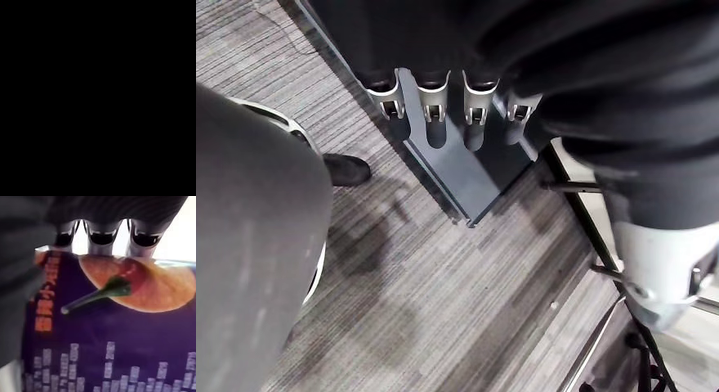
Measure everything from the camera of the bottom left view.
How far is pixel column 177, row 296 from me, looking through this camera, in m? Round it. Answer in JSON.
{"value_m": 0.09}
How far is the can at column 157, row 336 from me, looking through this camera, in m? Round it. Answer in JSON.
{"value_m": 0.08}
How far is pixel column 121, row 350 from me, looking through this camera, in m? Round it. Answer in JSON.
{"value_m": 0.08}
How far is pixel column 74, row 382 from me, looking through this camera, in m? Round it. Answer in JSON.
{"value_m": 0.08}
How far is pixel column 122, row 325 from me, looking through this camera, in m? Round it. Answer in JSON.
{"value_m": 0.08}
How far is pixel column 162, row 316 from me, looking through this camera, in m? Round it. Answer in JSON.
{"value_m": 0.08}
